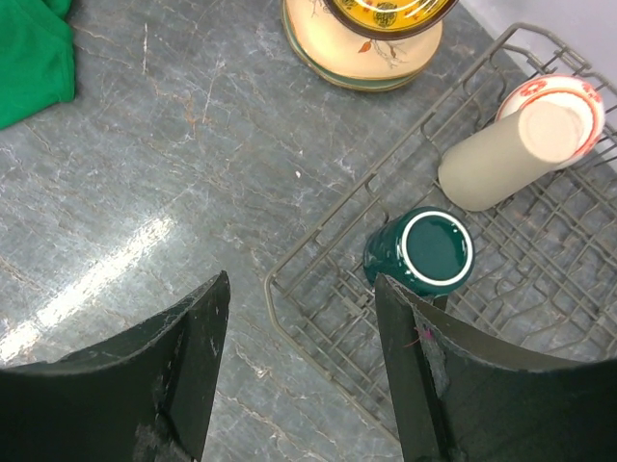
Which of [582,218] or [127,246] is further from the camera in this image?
[582,218]

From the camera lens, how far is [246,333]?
390 millimetres

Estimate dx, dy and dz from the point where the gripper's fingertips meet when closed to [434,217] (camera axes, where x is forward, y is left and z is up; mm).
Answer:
(198, -120, 35)

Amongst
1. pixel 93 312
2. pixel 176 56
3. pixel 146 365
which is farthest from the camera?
pixel 176 56

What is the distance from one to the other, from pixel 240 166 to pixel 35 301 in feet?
0.81

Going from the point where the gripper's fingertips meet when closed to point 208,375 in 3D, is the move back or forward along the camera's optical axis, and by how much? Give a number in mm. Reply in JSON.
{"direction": "back", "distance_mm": 31}

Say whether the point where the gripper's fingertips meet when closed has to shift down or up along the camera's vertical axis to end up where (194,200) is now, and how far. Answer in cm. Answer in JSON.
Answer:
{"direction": "up", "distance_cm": 5.5}

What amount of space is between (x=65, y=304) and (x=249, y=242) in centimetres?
19.1

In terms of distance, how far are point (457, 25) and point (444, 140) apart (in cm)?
17.7

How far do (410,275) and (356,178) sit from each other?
0.15 meters

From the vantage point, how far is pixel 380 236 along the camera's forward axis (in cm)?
38.2

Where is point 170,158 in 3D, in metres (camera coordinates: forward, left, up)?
(0.414, 0.151, 0.081)

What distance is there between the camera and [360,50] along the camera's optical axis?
45.7 centimetres

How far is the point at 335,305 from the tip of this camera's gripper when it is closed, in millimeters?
269

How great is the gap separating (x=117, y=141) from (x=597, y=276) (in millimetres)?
595

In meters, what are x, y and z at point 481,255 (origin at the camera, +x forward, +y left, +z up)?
(0.450, -0.209, -0.028)

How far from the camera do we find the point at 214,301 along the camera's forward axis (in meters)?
0.13

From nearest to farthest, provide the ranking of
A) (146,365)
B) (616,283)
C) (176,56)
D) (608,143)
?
(146,365) → (176,56) → (616,283) → (608,143)

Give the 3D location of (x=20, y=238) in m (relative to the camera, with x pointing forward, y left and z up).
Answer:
(0.373, 0.287, -0.006)

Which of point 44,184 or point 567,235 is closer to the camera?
point 44,184

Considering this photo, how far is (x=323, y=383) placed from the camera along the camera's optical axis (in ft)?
1.29

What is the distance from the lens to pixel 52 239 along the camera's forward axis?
37.8 centimetres

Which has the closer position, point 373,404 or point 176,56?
point 373,404

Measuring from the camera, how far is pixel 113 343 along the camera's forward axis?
0.08 m

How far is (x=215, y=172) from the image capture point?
41.9 cm

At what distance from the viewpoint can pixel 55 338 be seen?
0.36 m

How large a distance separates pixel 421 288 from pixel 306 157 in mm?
201
